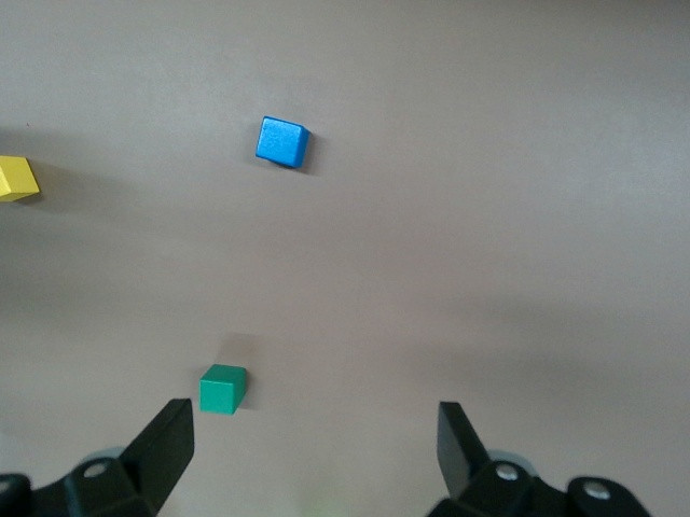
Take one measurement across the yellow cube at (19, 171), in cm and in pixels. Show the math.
Real size ≈ 5.6 cm
Opposite edges: (19, 157), (19, 197)
Size in pixels = 197 − 157 = 40 px
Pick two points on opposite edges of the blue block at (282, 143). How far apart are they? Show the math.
Real size ≈ 5.1 cm
Opposite edges: (277, 163), (288, 121)
Size in pixels = √((288 − 277)² + (163 − 121)²) = 43 px
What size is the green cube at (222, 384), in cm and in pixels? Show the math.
Real size ≈ 6.7 cm
Opposite edges: (219, 413), (225, 365)
Size in pixels = √((225 − 219)² + (413 − 365)²) = 48 px
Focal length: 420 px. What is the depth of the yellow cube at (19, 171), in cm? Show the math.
Distance = focal length × real size ÷ size in pixels = 420 × 5.6 ÷ 40 = 58.8 cm
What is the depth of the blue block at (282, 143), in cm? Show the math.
Distance = focal length × real size ÷ size in pixels = 420 × 5.1 ÷ 43 = 49.8 cm
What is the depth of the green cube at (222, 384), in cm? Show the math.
Distance = focal length × real size ÷ size in pixels = 420 × 6.7 ÷ 48 = 58.6 cm
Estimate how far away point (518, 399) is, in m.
0.596
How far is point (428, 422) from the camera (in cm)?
61.3
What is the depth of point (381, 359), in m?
0.599
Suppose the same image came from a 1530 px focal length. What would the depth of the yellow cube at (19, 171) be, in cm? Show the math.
Distance = focal length × real size ÷ size in pixels = 1530 × 5.6 ÷ 40 = 214.2 cm
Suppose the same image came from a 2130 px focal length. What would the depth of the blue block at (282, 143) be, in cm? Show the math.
Distance = focal length × real size ÷ size in pixels = 2130 × 5.1 ÷ 43 = 252.6 cm
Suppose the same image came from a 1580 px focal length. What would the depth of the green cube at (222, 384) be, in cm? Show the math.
Distance = focal length × real size ÷ size in pixels = 1580 × 6.7 ÷ 48 = 220.5 cm
